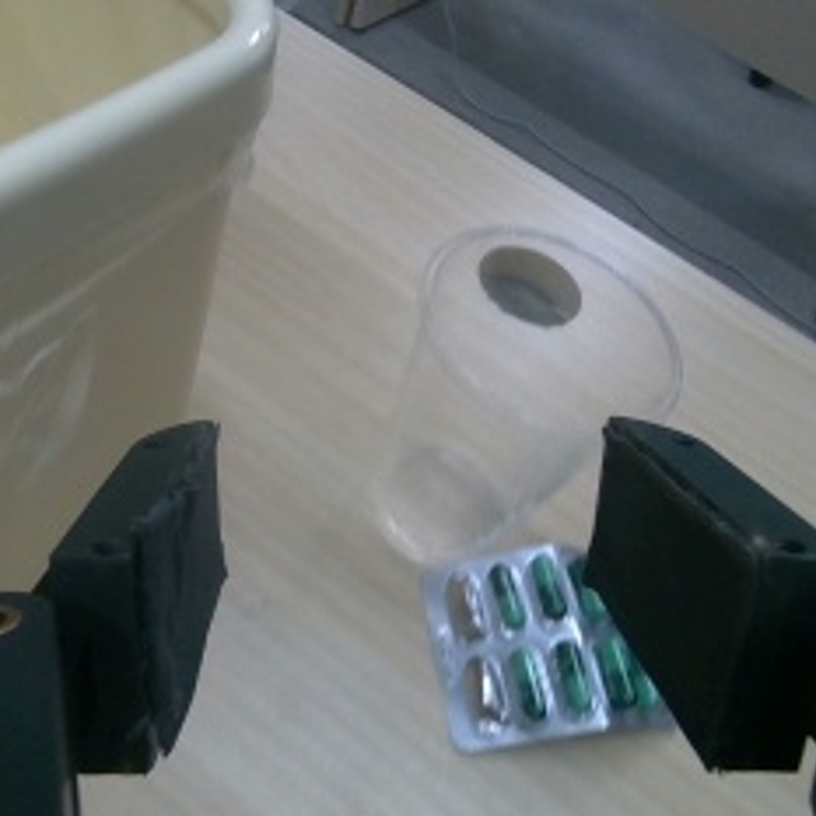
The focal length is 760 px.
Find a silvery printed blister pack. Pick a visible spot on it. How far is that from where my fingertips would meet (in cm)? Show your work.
Where the fingertips would meet: pixel (398, 479), depth ≈ 11.2 cm
Silvery printed blister pack: pixel (544, 677), depth ≈ 22.2 cm
Forward = object depth − fingertip depth = 22.2 − 11.2 = 11.0 cm
Right of the fingertips ≈ 5.2 cm
Down from the fingertips ≈ 6.6 cm
Distance = √(forward² + right² + down²) = √(11.0² + 5.2² + 6.6²) = 13.8 cm
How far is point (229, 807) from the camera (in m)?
0.199
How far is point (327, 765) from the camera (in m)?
0.210
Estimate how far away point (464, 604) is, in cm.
23.8
